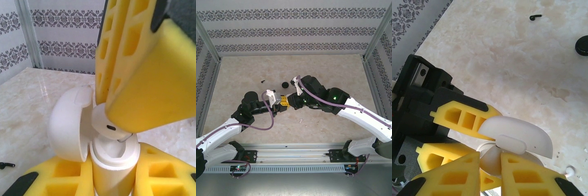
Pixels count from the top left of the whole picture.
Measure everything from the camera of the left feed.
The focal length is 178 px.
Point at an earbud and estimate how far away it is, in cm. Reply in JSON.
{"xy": [103, 123], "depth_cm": 6.9}
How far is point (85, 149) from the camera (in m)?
0.074
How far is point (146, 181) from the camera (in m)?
0.065
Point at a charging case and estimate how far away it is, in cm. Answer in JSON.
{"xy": [115, 157], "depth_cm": 7.4}
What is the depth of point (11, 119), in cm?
50.6
